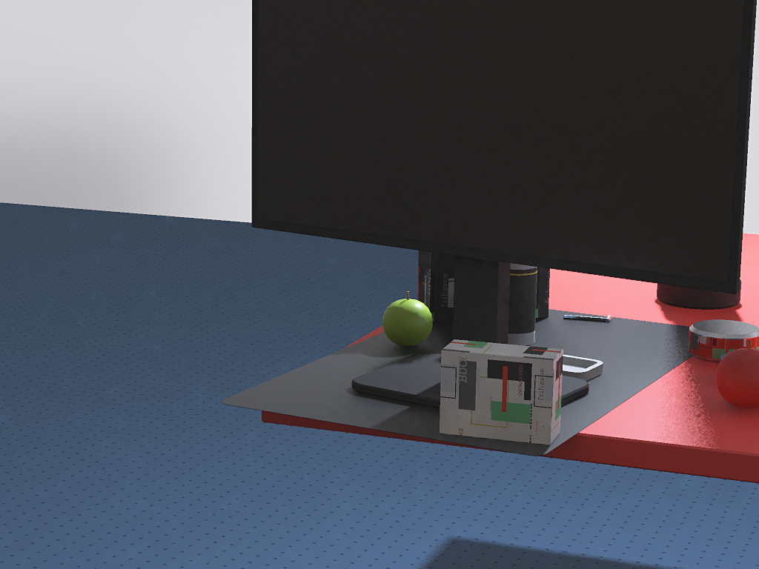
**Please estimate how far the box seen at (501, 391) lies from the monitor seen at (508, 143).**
27 centimetres.

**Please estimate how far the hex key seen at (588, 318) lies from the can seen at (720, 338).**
25 centimetres.

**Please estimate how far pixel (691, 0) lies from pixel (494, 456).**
240 centimetres.

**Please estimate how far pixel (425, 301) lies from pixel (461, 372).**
52 centimetres.

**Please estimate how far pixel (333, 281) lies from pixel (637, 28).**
421 centimetres.

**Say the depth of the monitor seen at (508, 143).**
177 centimetres.

